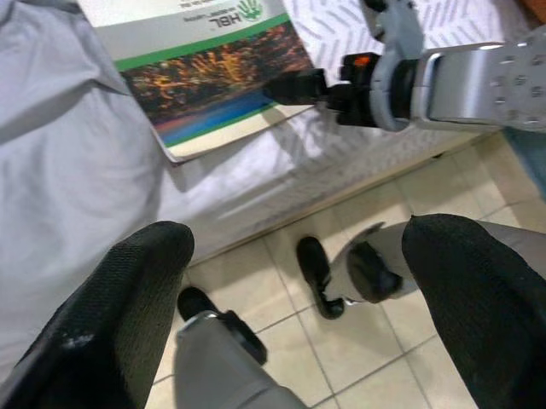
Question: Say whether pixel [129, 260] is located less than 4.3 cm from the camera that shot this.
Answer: No

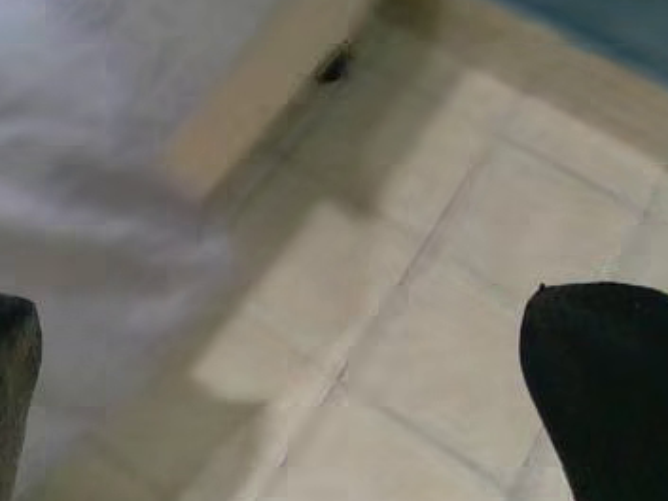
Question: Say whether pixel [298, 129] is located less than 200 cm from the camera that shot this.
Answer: Yes

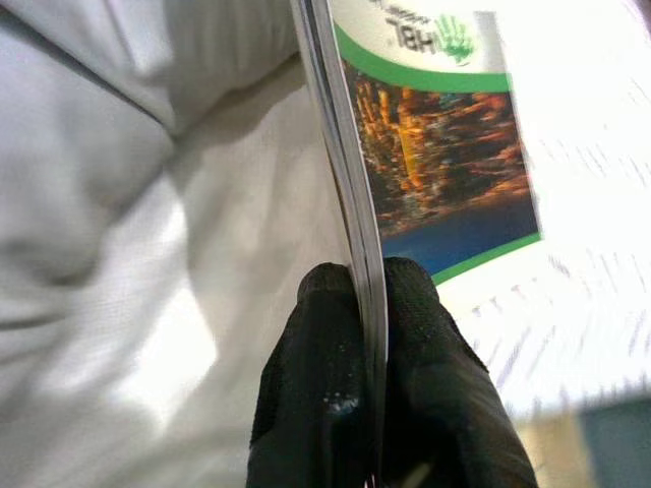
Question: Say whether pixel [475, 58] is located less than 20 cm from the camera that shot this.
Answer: Yes

